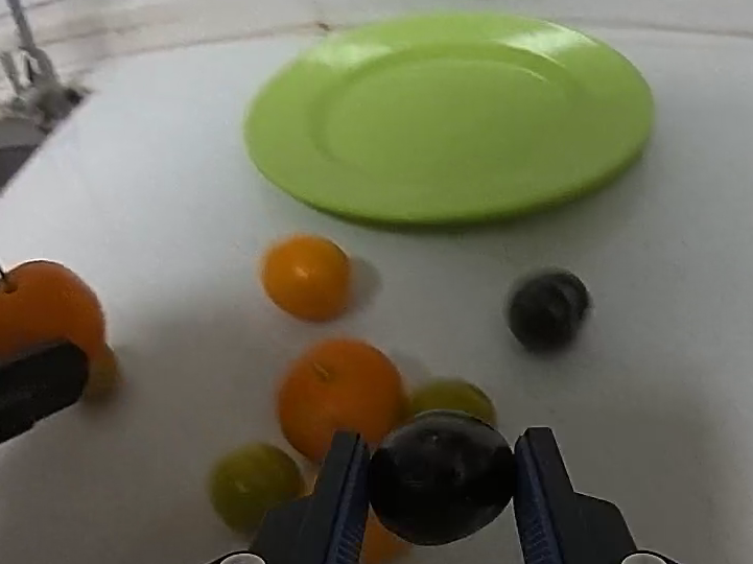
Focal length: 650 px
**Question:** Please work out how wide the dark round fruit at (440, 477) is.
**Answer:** approx. 3 centimeters

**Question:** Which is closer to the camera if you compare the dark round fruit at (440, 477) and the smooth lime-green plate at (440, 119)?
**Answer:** the dark round fruit

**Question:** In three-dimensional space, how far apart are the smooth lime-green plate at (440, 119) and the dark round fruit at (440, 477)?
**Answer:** approx. 26 centimeters

